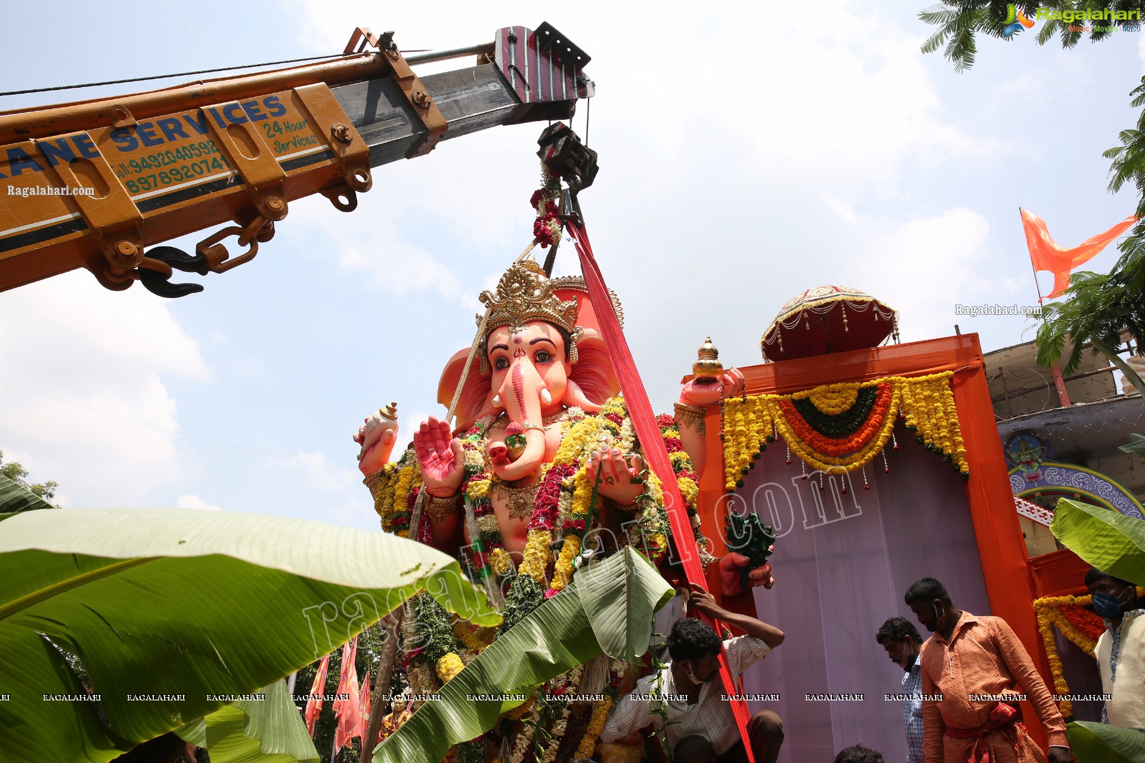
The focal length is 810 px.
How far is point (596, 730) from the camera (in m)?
4.996
